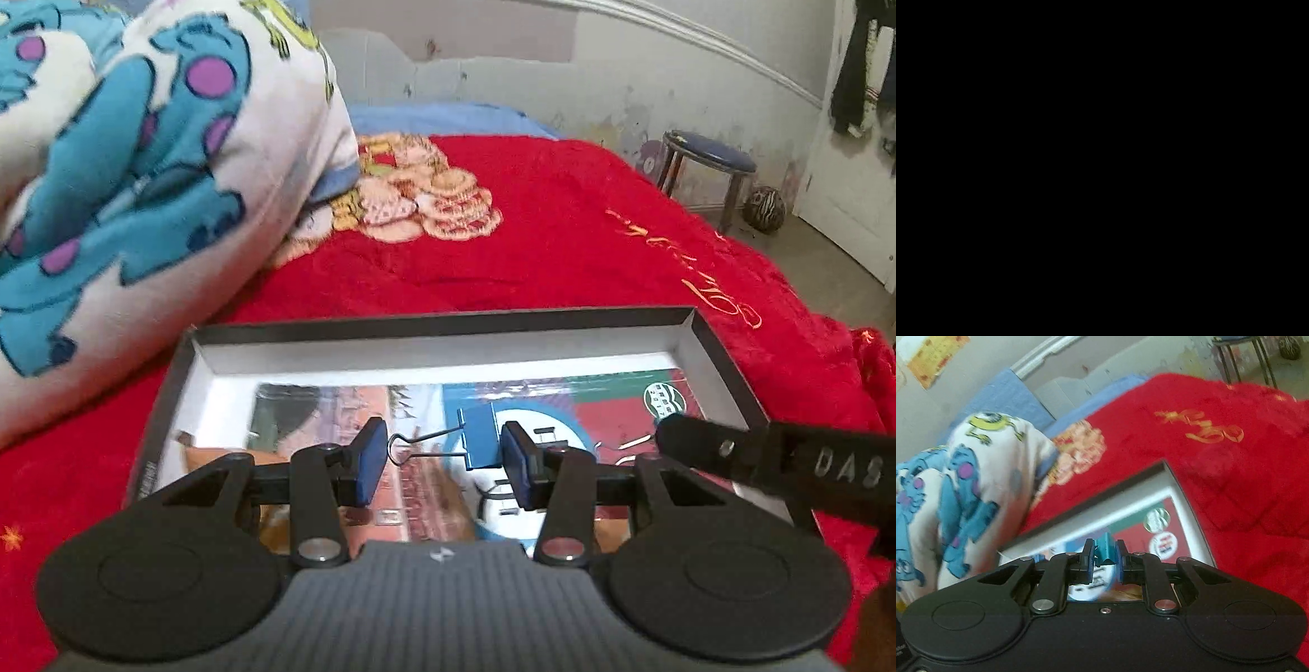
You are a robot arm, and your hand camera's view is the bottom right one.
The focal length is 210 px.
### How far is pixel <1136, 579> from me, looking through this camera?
93 millimetres.

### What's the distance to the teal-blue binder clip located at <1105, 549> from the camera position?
125 millimetres.

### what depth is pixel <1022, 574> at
75 millimetres.

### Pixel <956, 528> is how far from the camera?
335 millimetres.

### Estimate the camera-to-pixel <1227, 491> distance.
177 millimetres.

